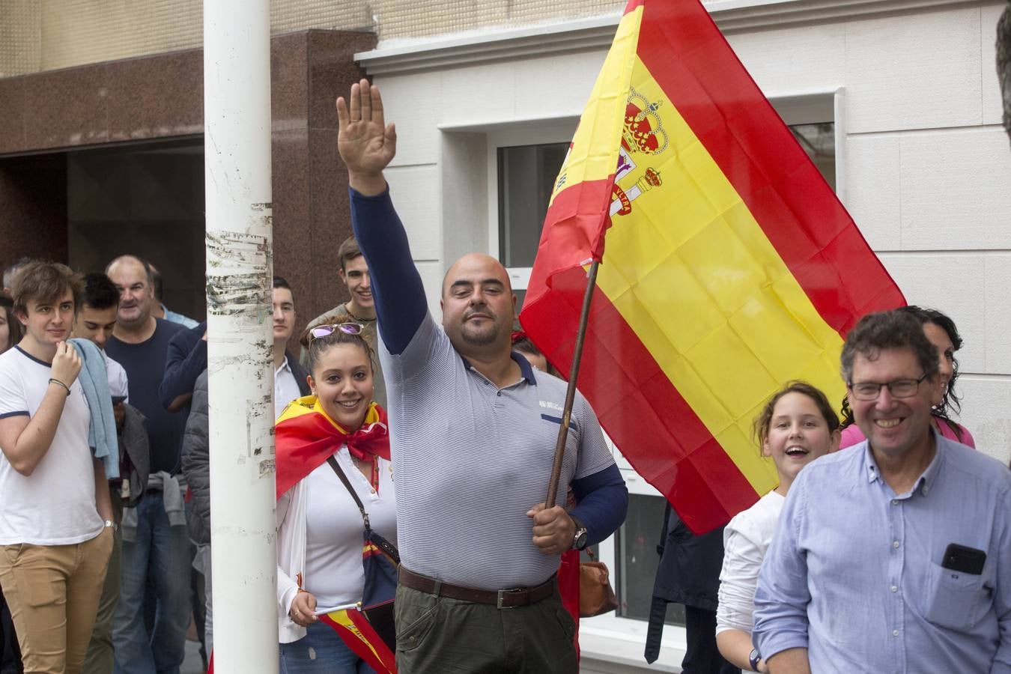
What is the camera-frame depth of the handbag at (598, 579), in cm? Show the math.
Edge pixels: (590, 548), (590, 617)
Physical size across the view ≈ 26.1 cm
Size in pixels = 617 - 548 = 69 px
Focal length ≈ 1260 px
Depth = focal length * physical size / size in pixels = 1260 * 26.1 / 69 = 476.6 cm
